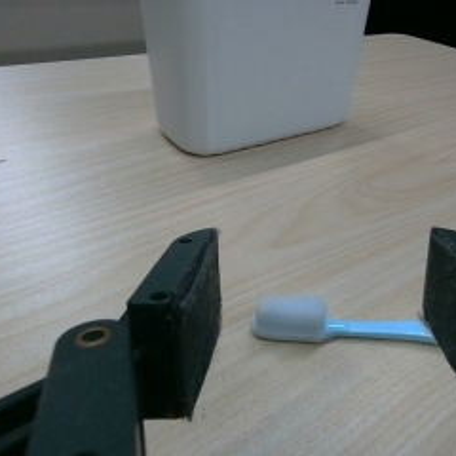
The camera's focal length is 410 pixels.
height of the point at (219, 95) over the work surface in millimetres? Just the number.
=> 41
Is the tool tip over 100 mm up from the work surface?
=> No
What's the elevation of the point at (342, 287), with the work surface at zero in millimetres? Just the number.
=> 0
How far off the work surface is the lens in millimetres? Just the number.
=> 125
